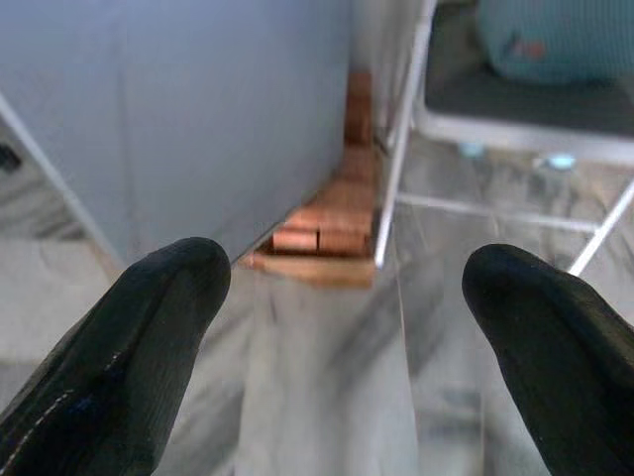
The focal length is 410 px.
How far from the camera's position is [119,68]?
0.316 m

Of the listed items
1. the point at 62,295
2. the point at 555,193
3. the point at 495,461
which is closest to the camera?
the point at 495,461

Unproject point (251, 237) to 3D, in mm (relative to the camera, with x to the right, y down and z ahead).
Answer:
(-110, 0, 643)

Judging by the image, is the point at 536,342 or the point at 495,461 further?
the point at 495,461

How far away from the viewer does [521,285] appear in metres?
0.081

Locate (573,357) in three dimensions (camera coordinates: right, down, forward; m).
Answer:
(0.041, 0.020, 0.065)

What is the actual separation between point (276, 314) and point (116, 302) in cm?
80.1

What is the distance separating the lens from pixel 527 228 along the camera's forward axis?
0.955 m

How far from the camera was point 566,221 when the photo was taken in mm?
818

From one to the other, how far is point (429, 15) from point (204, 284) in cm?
61.8

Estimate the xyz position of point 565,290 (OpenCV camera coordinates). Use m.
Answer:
(0.044, 0.010, 0.072)

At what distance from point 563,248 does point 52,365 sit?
3.434ft

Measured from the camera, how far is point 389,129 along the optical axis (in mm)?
1178

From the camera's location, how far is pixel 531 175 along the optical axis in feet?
3.462

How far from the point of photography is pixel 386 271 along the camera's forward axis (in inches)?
35.56

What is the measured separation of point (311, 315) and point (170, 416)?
2.568ft

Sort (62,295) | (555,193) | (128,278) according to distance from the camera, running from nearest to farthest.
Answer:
(128,278) < (62,295) < (555,193)

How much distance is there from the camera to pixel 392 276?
89.6 centimetres

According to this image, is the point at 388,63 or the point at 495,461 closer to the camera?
the point at 495,461

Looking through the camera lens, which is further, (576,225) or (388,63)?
(388,63)

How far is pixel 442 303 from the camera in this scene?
0.857m

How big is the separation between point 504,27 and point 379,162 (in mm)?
517

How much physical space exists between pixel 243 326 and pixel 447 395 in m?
0.422
